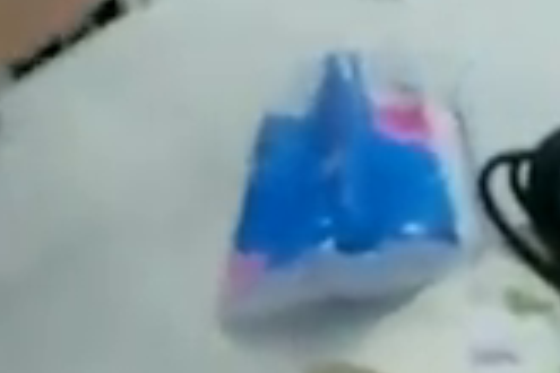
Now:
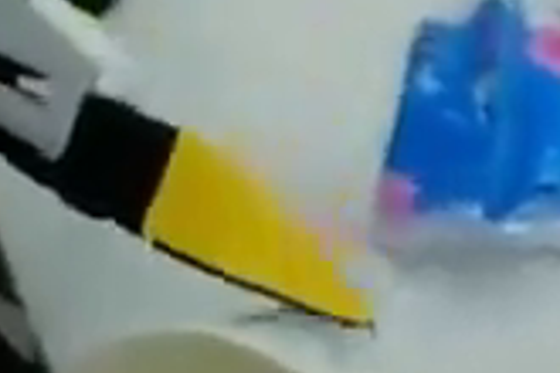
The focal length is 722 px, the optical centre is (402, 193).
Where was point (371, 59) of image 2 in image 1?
[224, 164]
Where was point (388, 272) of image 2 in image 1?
[232, 344]
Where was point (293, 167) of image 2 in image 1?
[141, 260]
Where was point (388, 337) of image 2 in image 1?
out of view
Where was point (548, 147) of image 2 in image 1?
[401, 202]
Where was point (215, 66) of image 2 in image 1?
[75, 182]
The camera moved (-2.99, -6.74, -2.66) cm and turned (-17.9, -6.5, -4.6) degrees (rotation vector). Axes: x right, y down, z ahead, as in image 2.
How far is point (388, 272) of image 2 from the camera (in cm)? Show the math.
Match in image 1: (232, 344)
Lens distortion: too large to triangulate
Estimated depth ≈ 31.1 cm
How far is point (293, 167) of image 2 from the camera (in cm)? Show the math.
Match in image 1: (141, 260)
Lens distortion: too large to triangulate
Estimated depth ≈ 35.8 cm
